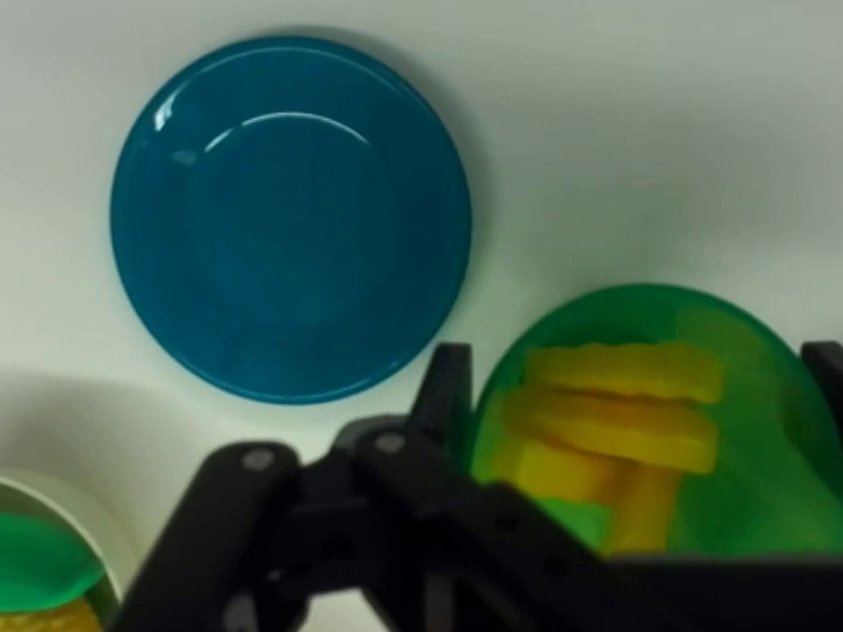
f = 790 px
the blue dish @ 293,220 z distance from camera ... 21.6 cm.
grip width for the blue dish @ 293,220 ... 9.8 cm.
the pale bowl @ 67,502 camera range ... 20.7 cm.
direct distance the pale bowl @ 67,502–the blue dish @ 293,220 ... 9.4 cm.
